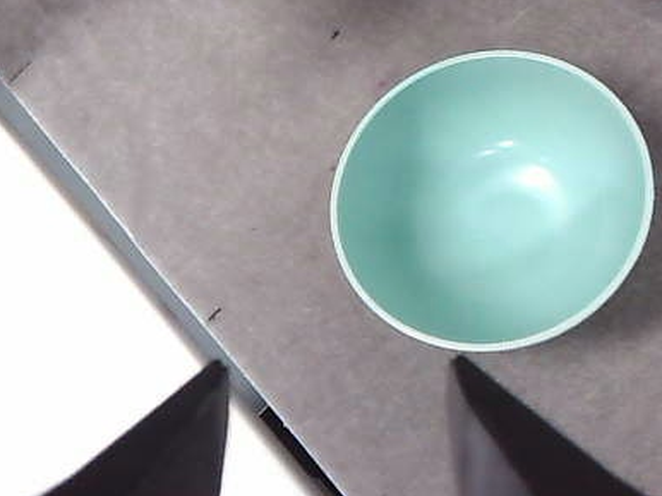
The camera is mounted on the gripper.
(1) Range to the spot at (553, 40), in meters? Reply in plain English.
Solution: In camera coordinates, the spot at (553, 40) has a depth of 0.356m.
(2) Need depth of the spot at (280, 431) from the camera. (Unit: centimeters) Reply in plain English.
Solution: From the viewpoint of this photo, the spot at (280, 431) is 35.7cm away.
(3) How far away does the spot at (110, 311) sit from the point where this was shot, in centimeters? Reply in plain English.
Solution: The spot at (110, 311) lies at roughly 39.6cm from the camera.
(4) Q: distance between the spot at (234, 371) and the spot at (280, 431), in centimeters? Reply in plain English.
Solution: The actual distance between the spot at (234, 371) and the spot at (280, 431) is close to 3.6cm.
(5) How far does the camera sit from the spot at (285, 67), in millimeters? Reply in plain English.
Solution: The spot at (285, 67) appears at a camera distance of 406mm.
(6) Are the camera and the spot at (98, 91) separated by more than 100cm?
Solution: no
